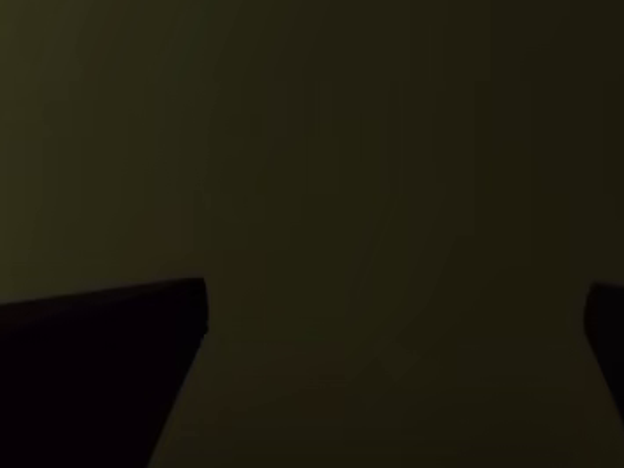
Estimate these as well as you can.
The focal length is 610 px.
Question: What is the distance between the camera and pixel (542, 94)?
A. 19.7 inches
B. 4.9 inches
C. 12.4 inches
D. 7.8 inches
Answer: A.

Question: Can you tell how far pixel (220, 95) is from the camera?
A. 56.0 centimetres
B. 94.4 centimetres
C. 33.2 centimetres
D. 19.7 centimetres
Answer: A.

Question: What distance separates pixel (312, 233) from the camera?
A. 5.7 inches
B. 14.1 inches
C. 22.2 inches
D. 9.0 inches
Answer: C.

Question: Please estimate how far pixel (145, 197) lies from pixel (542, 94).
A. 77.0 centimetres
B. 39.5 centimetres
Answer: B.

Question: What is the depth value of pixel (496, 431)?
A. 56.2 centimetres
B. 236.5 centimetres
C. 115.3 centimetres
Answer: A.

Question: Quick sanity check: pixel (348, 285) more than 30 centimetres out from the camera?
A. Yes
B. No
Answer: A.

